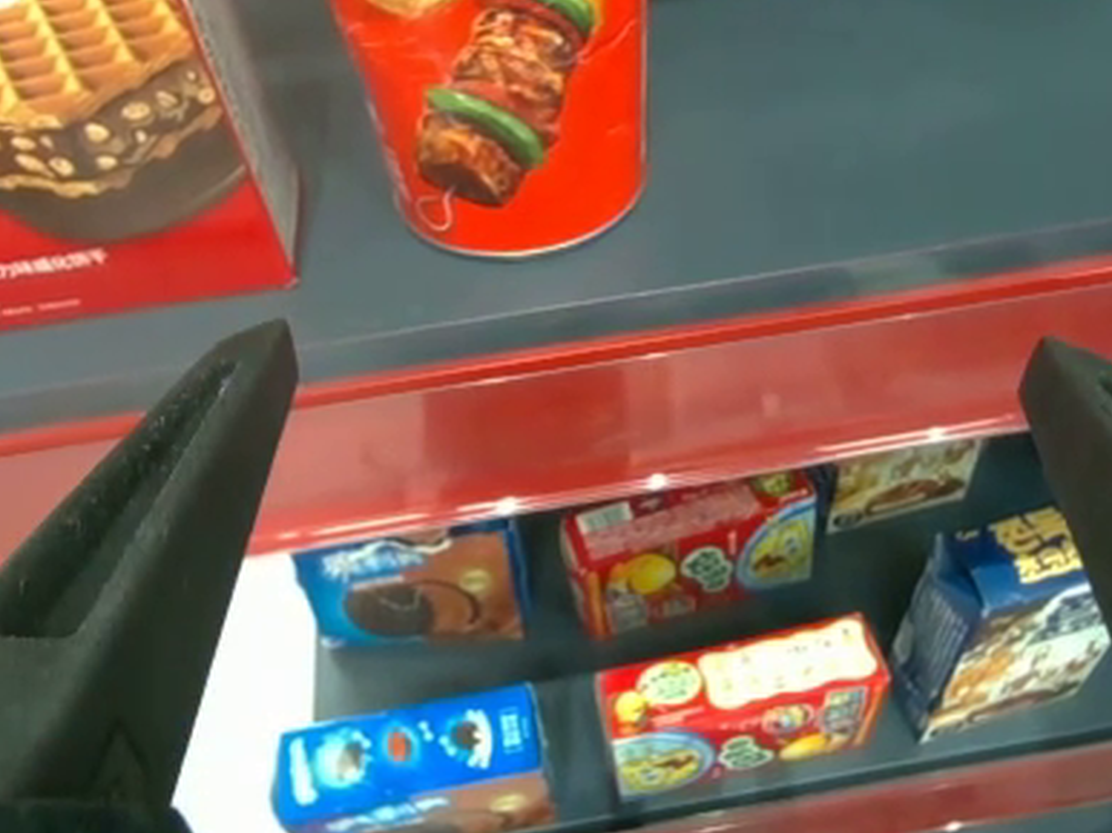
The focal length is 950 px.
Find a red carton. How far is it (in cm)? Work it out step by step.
Pixel: (676, 550)
Endpoints: (570, 580), (814, 513)
Apparent size = sqrt((814 - 570)^2 + (580 - 513)^2) = 253 px
Physical size: about 14.1 cm
Depth = focal length * physical size / apparent size = 950 * 14.1 / 253 = 52.9 cm
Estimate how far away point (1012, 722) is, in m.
0.494
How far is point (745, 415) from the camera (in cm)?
22.2
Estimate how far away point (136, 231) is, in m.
0.213
